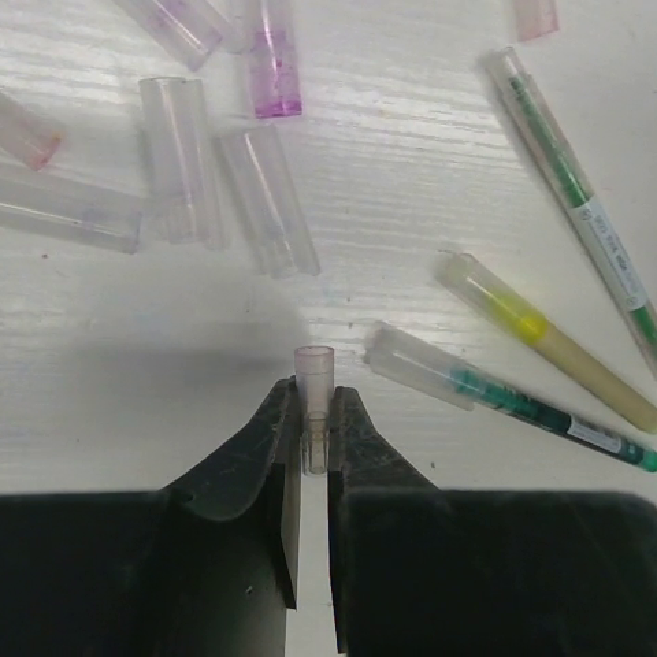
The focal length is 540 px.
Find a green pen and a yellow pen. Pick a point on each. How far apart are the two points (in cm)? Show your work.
Green pen: pixel (583, 219), depth ≈ 17.3 cm
Yellow pen: pixel (549, 342), depth ≈ 18.3 cm
Gap in the image plane ≈ 4.1 cm
Depth gap = 18.3 − 17.3 = 1.0 cm
Total distance = √(gap in the image plane² + depth gap²) = √(4.1² + 1.0²) = 4.2 cm
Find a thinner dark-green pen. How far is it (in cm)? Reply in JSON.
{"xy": [529, 409], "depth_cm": 19.0}
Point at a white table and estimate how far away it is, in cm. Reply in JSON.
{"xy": [63, 356], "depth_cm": 14.5}
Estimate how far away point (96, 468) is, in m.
0.16
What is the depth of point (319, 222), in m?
0.15
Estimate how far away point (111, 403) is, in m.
0.15
